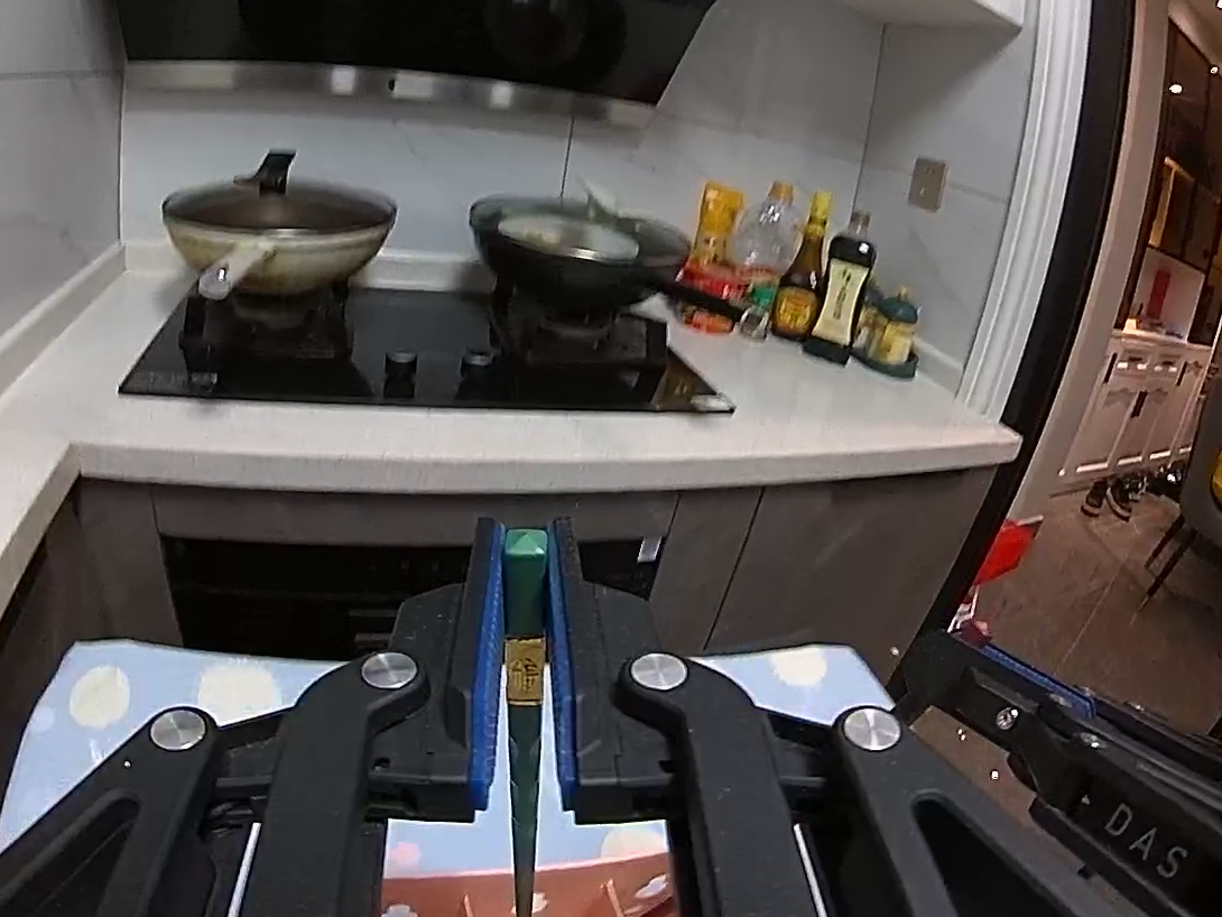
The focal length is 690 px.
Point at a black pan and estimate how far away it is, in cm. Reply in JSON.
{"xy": [581, 284], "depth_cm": 88.6}
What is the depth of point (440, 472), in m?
0.68
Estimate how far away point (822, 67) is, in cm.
122.3
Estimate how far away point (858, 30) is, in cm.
120.5
